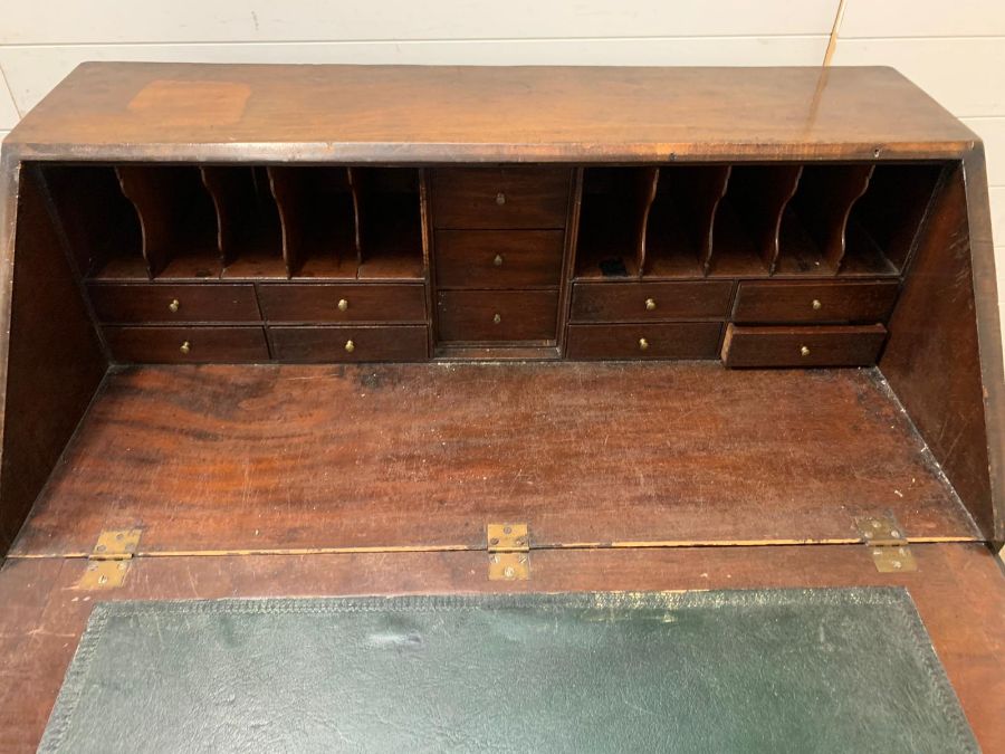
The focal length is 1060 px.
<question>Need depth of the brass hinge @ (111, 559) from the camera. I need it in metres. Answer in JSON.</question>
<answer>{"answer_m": 1.07}</answer>
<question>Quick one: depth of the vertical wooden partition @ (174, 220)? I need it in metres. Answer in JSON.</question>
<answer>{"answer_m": 1.25}</answer>
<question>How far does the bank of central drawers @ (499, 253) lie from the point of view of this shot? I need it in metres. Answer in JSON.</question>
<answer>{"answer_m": 1.22}</answer>
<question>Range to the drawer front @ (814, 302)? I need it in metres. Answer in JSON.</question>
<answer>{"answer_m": 1.25}</answer>
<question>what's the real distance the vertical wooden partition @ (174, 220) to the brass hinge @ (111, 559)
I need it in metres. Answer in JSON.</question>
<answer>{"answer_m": 0.41}</answer>
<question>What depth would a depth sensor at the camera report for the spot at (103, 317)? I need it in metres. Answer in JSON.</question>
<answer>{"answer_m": 1.24}</answer>
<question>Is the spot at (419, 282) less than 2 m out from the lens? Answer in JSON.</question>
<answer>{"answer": true}</answer>
